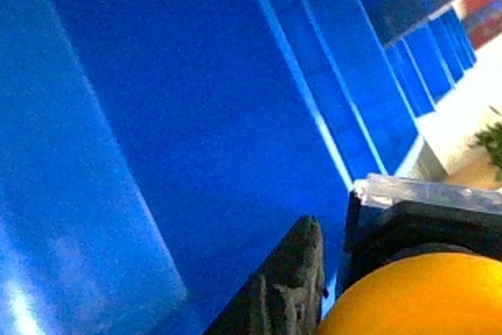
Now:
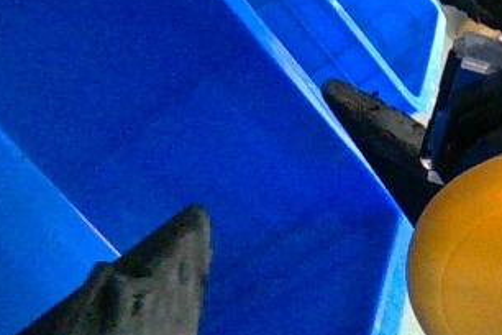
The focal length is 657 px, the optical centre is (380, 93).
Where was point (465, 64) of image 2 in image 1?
moved
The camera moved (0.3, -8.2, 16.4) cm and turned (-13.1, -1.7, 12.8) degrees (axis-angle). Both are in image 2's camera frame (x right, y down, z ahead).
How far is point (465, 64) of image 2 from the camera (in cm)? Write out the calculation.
Same point in image 1: it moved, so can't triangulate
Estimated depth ≈ 16.2 cm
